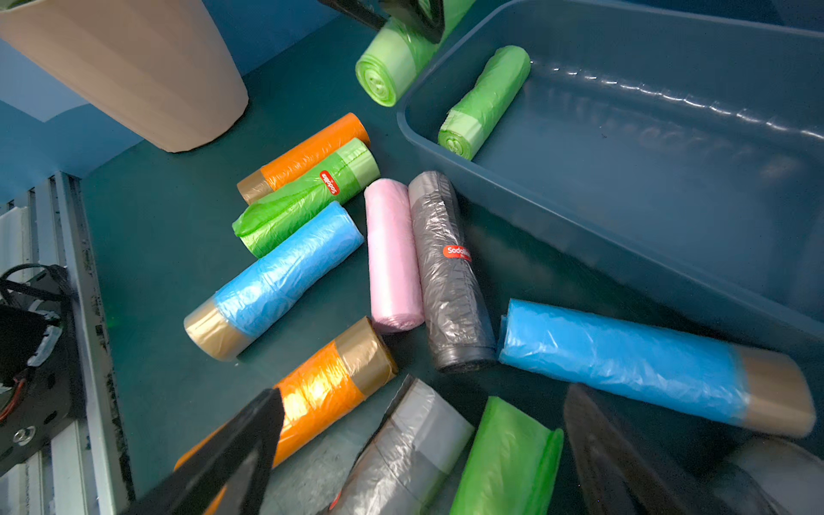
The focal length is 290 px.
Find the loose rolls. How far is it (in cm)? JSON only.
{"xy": [286, 272], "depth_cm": 24.8}
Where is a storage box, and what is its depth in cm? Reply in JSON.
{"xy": [602, 262], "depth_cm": 21.0}
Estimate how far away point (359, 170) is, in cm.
30.1
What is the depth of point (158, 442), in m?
0.236
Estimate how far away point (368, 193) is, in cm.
27.9
